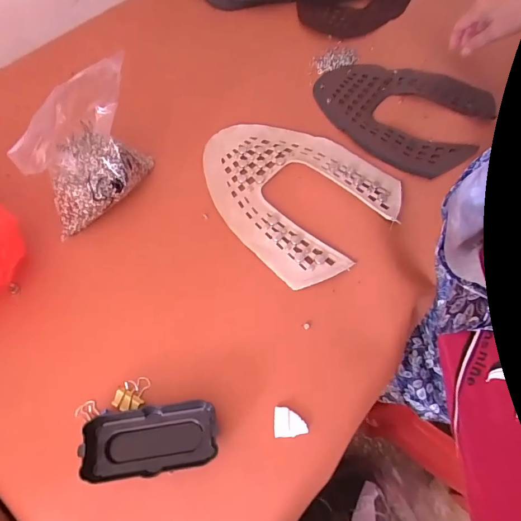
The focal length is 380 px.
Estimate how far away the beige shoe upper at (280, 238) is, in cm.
46.7
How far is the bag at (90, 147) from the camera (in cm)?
40.9
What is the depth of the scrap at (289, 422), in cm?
34.0
